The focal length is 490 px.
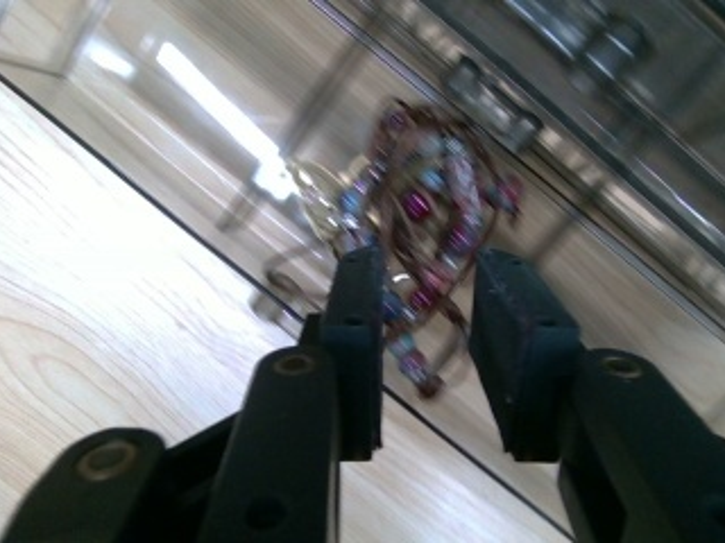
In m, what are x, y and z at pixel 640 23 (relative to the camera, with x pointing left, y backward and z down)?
(-0.094, -0.161, -0.084)

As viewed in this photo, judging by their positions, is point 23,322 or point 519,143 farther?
point 23,322

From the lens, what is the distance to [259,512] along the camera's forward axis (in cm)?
5.0

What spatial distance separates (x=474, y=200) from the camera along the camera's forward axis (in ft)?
0.54

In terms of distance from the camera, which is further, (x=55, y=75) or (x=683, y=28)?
(x=55, y=75)

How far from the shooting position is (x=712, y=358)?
168 millimetres

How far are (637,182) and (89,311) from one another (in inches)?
7.97

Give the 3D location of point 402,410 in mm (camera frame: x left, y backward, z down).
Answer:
(-15, -179, 51)

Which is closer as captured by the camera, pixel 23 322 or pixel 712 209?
pixel 712 209

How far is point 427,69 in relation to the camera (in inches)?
6.63

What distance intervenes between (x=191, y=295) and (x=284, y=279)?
0.04 metres

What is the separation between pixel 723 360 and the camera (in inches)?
6.62

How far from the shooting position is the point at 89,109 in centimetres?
18.1

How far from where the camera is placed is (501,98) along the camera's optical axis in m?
0.17

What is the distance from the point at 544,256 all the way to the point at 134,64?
0.526 feet

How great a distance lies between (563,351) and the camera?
0.07m

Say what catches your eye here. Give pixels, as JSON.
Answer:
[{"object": "beaded bracelet", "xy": [431, 216]}]

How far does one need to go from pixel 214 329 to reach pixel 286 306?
1.11 inches
